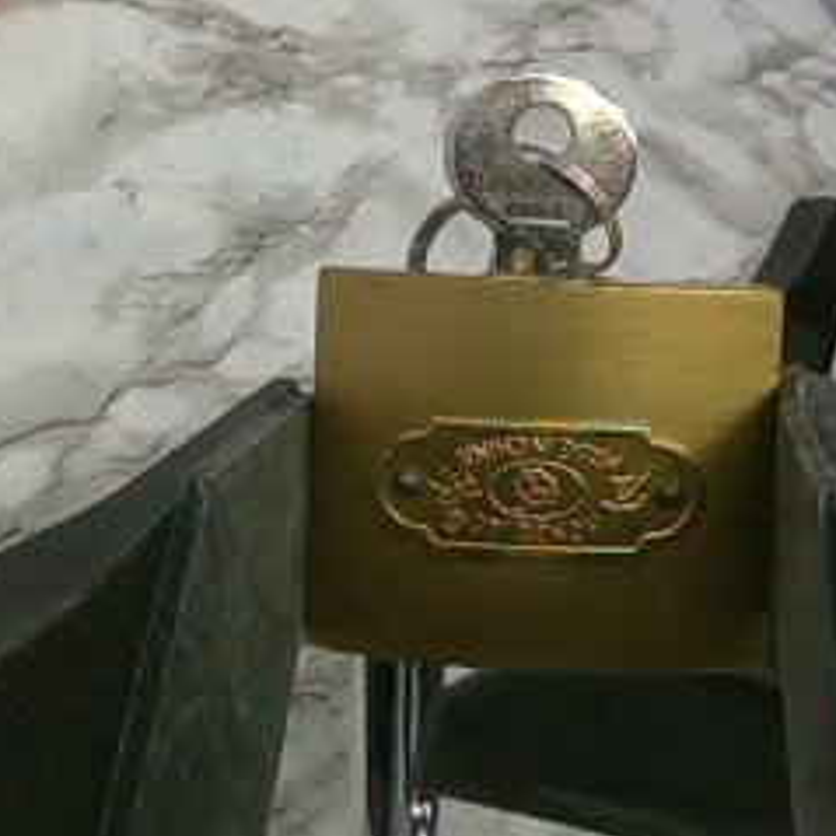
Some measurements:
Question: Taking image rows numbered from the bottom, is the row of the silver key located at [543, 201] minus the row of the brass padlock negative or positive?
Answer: positive

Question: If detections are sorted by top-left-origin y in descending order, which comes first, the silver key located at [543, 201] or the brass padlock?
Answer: the brass padlock

